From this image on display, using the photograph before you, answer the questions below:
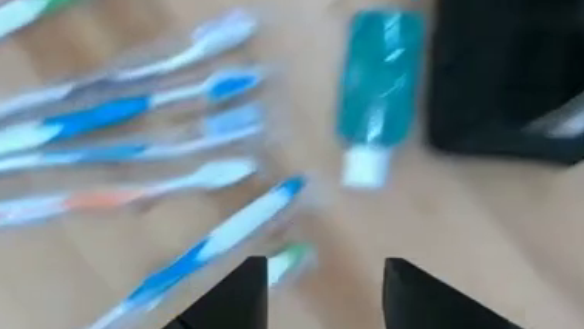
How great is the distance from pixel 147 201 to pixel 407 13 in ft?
0.57

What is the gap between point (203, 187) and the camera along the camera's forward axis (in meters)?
0.28

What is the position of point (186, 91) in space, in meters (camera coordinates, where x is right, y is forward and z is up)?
(-0.059, 0.279, 0.040)

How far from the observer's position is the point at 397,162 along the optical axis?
0.28 metres

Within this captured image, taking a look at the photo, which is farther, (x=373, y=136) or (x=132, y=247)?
(x=132, y=247)

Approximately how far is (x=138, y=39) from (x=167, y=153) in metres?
0.07

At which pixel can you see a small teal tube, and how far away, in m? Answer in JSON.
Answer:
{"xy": [379, 88], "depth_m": 0.262}

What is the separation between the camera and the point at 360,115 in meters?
0.26

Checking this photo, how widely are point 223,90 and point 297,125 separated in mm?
45

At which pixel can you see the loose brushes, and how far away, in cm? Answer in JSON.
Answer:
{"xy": [101, 118], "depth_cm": 27.6}

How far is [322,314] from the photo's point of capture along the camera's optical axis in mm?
274

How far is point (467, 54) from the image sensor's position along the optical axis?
0.26m

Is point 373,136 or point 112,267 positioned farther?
point 112,267

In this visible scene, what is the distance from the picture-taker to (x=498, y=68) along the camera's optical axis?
10.06 inches

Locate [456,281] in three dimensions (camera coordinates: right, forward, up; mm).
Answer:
(88, 270, -63)

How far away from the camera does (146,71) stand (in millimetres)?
283

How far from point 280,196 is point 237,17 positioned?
10.2 cm

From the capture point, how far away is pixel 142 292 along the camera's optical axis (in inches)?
10.98
